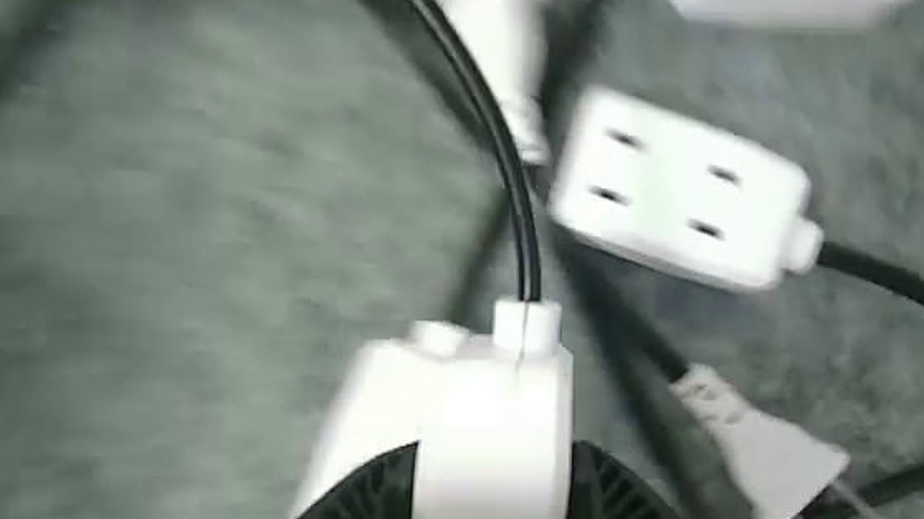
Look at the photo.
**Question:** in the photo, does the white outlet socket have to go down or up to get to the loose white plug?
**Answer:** Down.

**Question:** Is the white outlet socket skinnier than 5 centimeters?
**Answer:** Yes.

